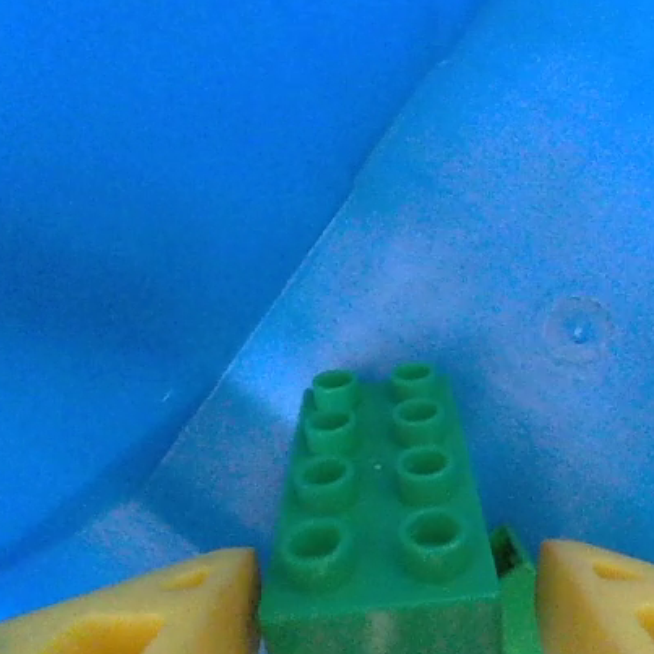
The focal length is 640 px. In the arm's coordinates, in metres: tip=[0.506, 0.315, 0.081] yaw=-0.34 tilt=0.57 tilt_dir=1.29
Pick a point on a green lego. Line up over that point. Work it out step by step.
Green lego: pixel (382, 609)
Going straight down, the gripper lands at: (400, 574)
Gap right in the image ~ -0.002 m
Gap up in the image ~ -0.001 m
Image right, in the arm's axes = (cos(yaw), sin(yaw)) = (cos(-0.34), sin(-0.34)) = (0.943, -0.333)
Image up, in the arm's axes = (-sin(yaw), cos(yaw)) = (0.333, 0.943)
Move = gap right * image right + gap up * image up = -0.002 * (0.943, -0.333) + (-0.001) * (0.333, 0.943) = (-0.002, 0.000) m
Goal = tip + move = (0.506, 0.315) + (-0.002, 0.000) = (0.504, 0.315) m
Length of the move = sqrt((-0.002)**2 + 0.000**2) = 0.002 m
Already lined up (within 0.02 m)? 0.002 < 0.02, so yes
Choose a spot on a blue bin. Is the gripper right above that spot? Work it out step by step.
Blue bin: pixel (623, 281)
Going straight down, the gripper lands at: (400, 574)
Gap right in the image ~ 0.051 m
Gap up in the image ~ 0.053 m
Image right, in the arm's axes = (cos(yaw), sin(yaw)) = (cos(-0.34), sin(-0.34)) = (0.943, -0.333)
Image up, in the arm's axes = (-sin(yaw), cos(yaw)) = (0.333, 0.943)
Move = gap right * image right + gap up * image up = 0.051 * (0.943, -0.333) + 0.053 * (0.333, 0.943) = (0.066, 0.033) m
Goal = tip + move = (0.506, 0.315) + (0.066, 0.033) = (0.572, 0.348) m
Length of the move = sqrt(0.066**2 + 0.033**2) = 0.074 m
Lined up (within 0.02 m)? 0.074 >= 0.02, so no
